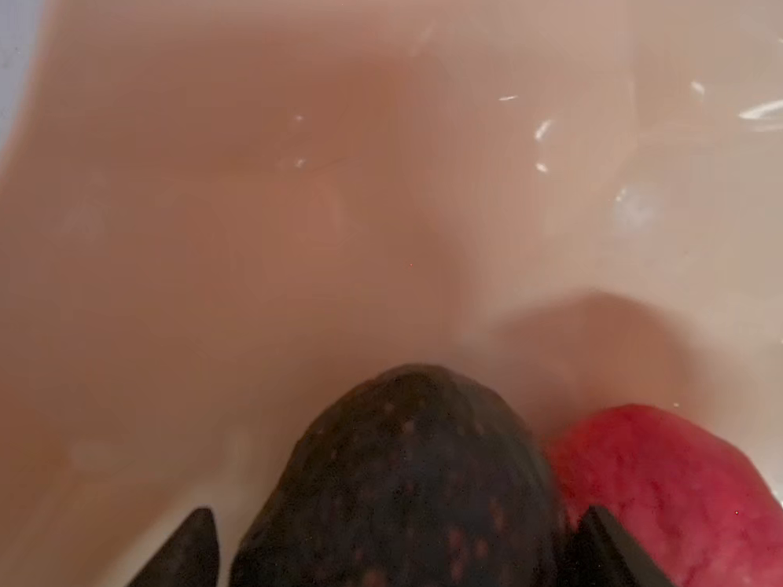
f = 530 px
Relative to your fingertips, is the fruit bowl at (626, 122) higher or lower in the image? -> higher
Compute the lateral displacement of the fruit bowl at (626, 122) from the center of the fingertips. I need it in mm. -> right: 47 millimetres
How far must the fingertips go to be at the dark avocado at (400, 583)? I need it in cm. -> approx. 2.6 centimetres
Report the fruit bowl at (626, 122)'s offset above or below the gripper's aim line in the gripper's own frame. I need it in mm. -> up: 61 millimetres
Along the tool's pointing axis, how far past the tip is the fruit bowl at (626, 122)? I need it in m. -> approx. 0.040 metres
